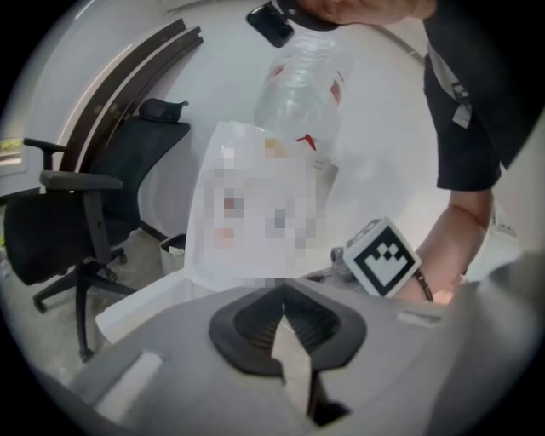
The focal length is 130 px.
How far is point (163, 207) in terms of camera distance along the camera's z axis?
73.7cm

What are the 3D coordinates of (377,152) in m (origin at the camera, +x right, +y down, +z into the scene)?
(0.607, -0.384, 0.606)

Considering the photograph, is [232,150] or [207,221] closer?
[232,150]

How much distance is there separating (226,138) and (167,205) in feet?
2.72

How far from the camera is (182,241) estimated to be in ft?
2.39

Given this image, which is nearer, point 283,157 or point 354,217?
point 283,157

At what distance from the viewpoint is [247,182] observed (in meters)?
0.26

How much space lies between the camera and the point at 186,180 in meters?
0.69

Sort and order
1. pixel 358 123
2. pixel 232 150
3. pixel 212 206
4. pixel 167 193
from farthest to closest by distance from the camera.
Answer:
1. pixel 167 193
2. pixel 358 123
3. pixel 212 206
4. pixel 232 150

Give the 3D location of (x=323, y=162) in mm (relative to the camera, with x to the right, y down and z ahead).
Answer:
(101, -118, 257)

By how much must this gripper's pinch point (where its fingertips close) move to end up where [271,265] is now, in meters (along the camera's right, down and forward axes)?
(-0.022, 0.075, 0.217)

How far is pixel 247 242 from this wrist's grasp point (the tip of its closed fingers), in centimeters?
21.4

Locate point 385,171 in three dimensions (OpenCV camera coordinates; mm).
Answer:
(670, -278, 627)

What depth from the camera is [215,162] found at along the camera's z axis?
24.7 cm

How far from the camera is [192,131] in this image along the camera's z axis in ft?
2.00

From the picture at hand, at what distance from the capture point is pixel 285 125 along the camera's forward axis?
0.918ft

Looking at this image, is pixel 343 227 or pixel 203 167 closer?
pixel 203 167

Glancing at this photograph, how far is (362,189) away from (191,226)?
0.83m

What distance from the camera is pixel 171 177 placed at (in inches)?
26.94

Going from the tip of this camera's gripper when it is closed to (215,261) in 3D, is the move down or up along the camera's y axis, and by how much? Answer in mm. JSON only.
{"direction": "down", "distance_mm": 73}

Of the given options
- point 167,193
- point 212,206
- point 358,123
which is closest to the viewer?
point 212,206

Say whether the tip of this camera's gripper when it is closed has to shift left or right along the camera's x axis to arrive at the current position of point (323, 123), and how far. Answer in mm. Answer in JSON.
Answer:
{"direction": "right", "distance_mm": 117}

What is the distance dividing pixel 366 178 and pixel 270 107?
66.2 centimetres

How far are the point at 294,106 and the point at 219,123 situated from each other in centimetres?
18.4

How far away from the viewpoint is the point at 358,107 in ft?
1.79

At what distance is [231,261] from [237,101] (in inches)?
31.89

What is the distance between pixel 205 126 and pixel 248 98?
292 millimetres
